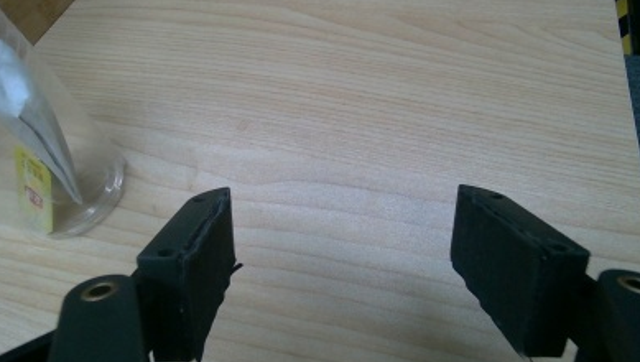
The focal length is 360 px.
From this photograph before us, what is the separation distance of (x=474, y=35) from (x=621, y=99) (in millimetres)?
69

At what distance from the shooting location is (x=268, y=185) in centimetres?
14.9

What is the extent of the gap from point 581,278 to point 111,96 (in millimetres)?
206

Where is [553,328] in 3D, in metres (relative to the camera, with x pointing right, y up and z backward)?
(0.045, -0.029, -0.069)

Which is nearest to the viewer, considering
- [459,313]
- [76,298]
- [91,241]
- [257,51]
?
[76,298]

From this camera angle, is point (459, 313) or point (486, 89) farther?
point (486, 89)

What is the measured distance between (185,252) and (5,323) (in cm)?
11.8

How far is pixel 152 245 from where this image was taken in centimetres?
6.8

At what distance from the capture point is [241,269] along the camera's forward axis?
0.132m

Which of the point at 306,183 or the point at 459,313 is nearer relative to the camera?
the point at 459,313

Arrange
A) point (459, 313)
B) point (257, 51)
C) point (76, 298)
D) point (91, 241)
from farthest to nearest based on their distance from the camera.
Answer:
point (257, 51), point (91, 241), point (459, 313), point (76, 298)

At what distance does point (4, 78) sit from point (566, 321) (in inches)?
6.37

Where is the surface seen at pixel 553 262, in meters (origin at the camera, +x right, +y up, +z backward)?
(0.042, -0.015, -0.065)

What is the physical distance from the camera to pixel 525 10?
0.610ft

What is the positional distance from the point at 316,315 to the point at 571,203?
10.2 cm

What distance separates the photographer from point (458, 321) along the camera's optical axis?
0.385 feet

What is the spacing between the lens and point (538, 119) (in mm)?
153

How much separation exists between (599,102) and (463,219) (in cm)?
11.1

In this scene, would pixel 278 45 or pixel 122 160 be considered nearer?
pixel 122 160

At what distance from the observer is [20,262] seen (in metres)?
0.141

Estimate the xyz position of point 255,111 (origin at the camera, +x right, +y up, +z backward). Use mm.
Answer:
(-31, 33, -170)

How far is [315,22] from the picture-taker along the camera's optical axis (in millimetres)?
197

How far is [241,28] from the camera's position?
0.201 m
